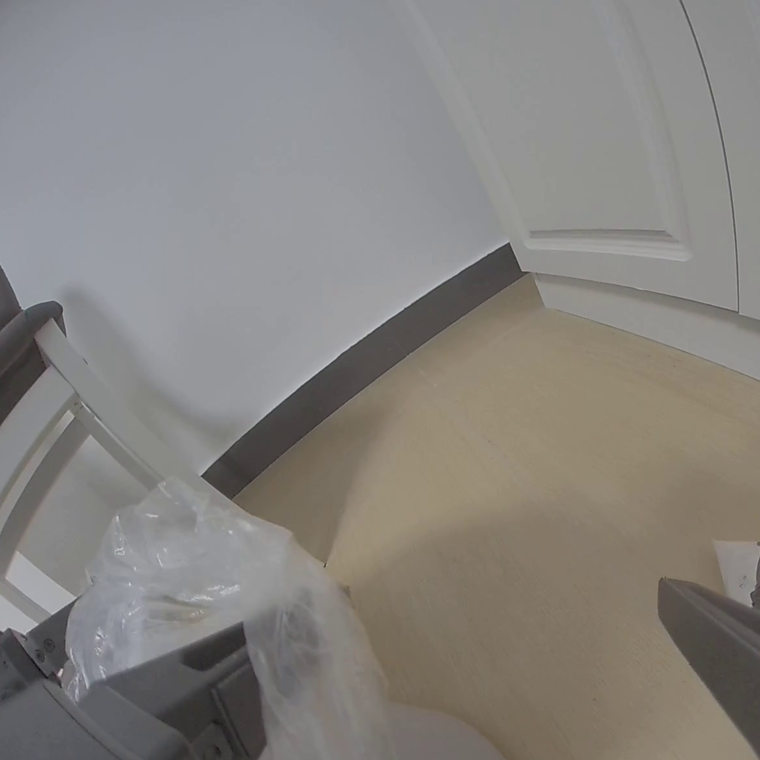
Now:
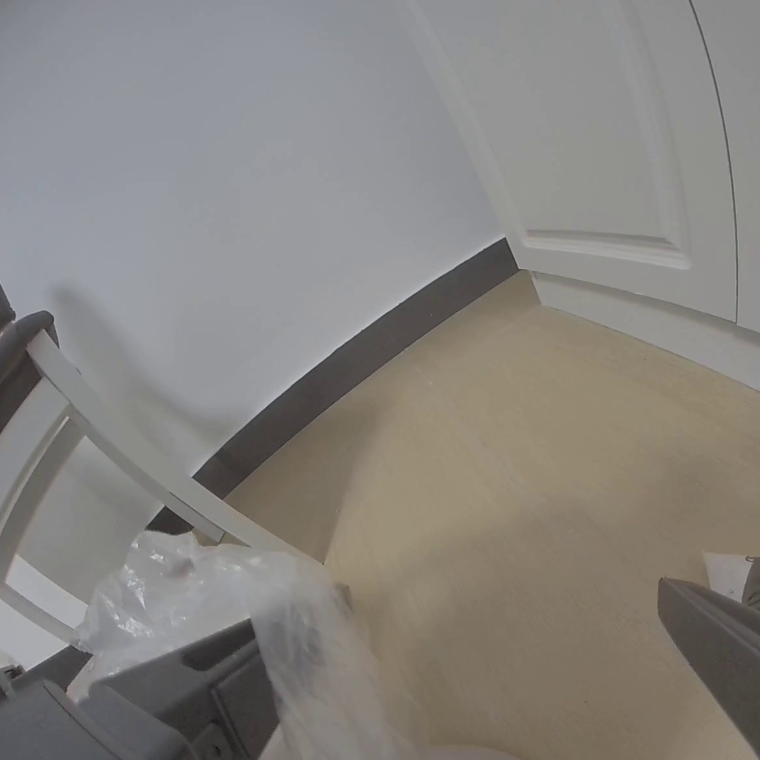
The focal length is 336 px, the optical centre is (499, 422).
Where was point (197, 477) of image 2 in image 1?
[203, 477]
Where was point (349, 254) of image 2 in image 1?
[354, 259]
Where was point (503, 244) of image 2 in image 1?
[507, 249]
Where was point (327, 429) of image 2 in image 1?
[332, 432]
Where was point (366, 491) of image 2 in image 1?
[370, 491]
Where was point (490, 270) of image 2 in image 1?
[494, 275]
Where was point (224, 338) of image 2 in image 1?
[230, 342]
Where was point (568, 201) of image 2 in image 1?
[569, 200]
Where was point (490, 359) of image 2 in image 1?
[494, 361]
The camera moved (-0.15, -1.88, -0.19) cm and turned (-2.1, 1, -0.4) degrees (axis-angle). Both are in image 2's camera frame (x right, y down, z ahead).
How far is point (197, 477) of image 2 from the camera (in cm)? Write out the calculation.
Match in image 1: (203, 477)
Lens distortion: too large to triangulate
Depth ≈ 60.7 cm
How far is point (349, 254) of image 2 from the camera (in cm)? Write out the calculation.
Match in image 1: (354, 259)
Lens distortion: too large to triangulate
Depth ≈ 59.2 cm
